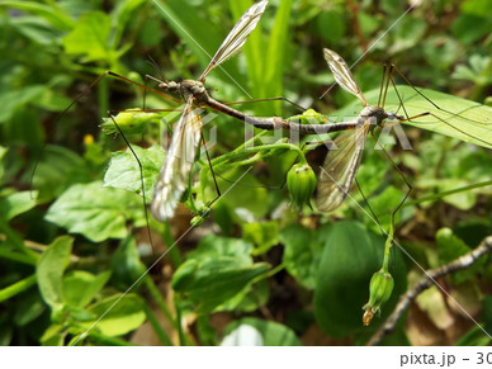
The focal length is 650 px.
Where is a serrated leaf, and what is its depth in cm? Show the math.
Location: (97, 211)
Edge pixels: (50, 209), (143, 213)
Span in the image = sqrt((143 - 50)^2 + (213 - 209)^2) = 93 px
Actual span ≈ 1.8 cm
Distance = focal length * actual span / span in the image = 650 * 1.8 / 93 = 12.6 cm
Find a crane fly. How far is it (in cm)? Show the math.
Location: (192, 119)
Edge pixels: (154, 213), (263, 0)
Span in the image = sqrt((263 - 154)^2 + (213 - 0)^2) = 239 px
Actual span ≈ 3.5 cm
Distance = focal length * actual span / span in the image = 650 * 3.5 / 239 = 9.5 cm
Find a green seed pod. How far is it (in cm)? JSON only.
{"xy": [378, 294], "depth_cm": 9.8}
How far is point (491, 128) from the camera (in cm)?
10.4
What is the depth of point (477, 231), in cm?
13.4
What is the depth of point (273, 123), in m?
0.11
